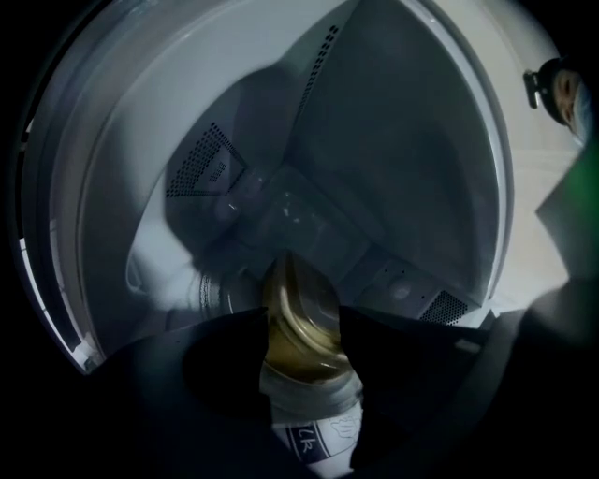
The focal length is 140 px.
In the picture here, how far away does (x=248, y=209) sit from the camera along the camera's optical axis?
0.826 ft

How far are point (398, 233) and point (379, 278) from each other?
0.105m

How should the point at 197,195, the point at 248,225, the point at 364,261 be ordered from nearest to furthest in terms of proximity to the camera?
the point at 197,195
the point at 248,225
the point at 364,261

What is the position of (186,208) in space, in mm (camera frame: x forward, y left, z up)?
(102, 99, 26)

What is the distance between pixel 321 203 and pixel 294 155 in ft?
0.368

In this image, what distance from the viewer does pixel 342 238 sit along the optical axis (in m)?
0.313

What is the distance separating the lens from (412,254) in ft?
0.663

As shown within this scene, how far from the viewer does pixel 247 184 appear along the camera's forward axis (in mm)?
214

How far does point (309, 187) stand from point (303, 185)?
0.012m

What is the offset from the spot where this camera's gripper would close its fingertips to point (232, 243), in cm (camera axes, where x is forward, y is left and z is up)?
(11.8, 12.5, 4.4)

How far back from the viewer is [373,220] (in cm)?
23.0

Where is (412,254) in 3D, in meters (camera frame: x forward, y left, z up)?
(0.200, -0.187, -0.027)

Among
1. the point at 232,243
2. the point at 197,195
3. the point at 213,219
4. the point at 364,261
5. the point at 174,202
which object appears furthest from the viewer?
the point at 364,261

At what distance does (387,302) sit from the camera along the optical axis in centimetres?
21.5

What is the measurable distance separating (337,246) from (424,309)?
207mm

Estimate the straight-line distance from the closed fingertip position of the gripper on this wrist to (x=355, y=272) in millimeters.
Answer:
242

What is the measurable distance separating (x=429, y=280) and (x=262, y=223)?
312mm

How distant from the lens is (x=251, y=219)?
0.262 m

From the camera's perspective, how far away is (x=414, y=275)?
0.202 meters

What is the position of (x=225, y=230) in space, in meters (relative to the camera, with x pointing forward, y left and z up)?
(0.219, 0.127, 0.013)

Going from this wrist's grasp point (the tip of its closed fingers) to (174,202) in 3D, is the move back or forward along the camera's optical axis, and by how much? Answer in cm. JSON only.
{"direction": "back", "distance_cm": 2.9}

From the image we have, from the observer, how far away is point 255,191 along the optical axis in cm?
24.0

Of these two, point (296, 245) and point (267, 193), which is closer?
point (267, 193)

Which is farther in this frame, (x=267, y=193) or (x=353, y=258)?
(x=353, y=258)

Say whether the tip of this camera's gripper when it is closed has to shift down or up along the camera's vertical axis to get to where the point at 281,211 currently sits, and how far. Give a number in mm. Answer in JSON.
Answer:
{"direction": "up", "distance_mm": 106}

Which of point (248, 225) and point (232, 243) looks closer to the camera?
point (232, 243)

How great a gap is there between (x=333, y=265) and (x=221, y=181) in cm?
27.7
